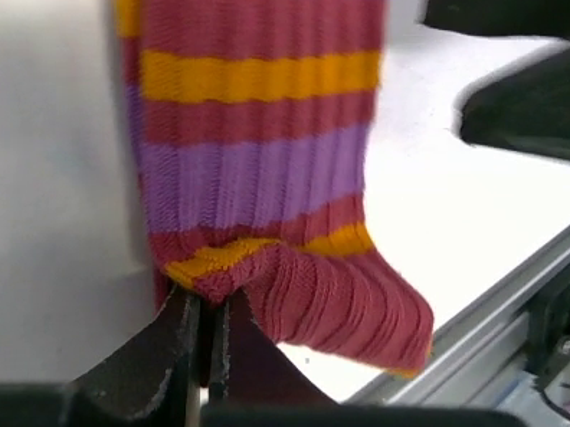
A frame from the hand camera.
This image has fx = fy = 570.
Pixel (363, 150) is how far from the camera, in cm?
approx. 17.2 centimetres
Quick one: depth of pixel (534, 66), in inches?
approx. 4.7 inches
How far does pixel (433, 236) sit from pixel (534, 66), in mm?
approx. 143 millimetres
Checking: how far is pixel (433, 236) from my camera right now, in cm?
approx. 25.6 centimetres
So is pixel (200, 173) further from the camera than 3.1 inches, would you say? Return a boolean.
true
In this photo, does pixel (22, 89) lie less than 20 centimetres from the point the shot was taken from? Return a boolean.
true
